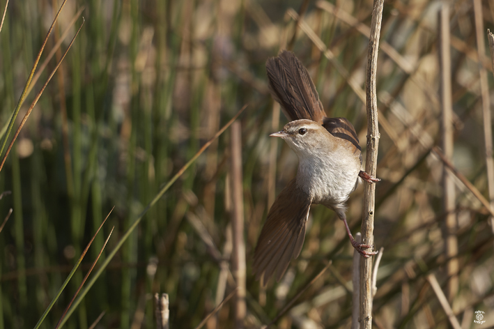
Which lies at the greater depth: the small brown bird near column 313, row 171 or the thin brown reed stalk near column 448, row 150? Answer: the thin brown reed stalk
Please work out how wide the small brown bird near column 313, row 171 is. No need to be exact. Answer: about 64 mm
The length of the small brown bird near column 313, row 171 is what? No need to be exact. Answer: about 120 mm
